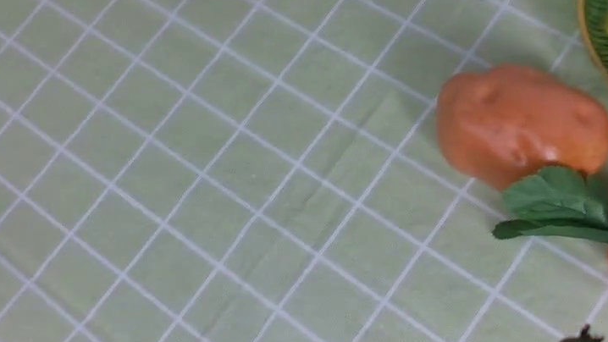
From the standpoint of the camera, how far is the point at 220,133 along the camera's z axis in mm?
500

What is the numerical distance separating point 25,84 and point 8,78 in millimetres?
16

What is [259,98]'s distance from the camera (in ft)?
1.65

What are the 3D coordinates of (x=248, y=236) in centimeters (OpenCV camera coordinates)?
(-3.4, 4.0, 46.7)

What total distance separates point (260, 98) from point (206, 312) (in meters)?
0.14

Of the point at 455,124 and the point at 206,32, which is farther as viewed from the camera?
the point at 206,32

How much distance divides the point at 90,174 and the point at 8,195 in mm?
59

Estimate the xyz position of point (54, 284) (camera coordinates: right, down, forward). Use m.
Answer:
(-0.155, 0.071, 0.488)

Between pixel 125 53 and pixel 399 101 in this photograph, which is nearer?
pixel 399 101

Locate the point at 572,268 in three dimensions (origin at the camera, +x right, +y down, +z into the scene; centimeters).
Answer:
(14.7, 5.3, 41.1)

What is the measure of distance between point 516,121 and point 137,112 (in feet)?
0.84

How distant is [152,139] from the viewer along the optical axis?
51.2 cm

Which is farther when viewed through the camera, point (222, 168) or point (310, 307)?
point (222, 168)

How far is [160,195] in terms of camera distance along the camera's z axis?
19.44 inches

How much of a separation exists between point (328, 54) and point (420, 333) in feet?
0.63

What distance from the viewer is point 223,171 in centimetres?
48.9

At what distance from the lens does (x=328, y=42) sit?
1.664 feet

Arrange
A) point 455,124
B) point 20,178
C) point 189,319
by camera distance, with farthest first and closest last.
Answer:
point 20,178
point 189,319
point 455,124

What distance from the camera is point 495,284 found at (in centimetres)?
41.9

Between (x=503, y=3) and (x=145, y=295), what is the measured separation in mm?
288

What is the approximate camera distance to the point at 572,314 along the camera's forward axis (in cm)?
40.2

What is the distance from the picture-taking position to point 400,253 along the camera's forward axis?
0.44 m

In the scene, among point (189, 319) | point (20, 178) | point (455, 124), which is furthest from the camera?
point (20, 178)
